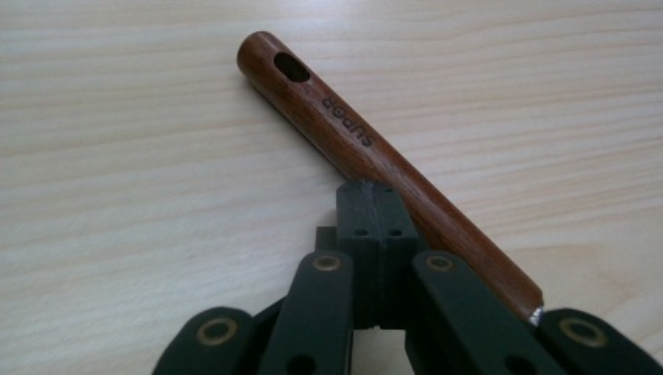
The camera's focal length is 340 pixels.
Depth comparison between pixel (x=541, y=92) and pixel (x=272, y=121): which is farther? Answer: Pixel (x=541, y=92) is further away.
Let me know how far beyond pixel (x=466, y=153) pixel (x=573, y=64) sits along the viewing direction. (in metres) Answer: By about 0.029 meters.
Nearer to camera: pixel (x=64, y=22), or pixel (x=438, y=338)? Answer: I'd say pixel (x=438, y=338).
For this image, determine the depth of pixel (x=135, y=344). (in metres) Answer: 0.093 meters.
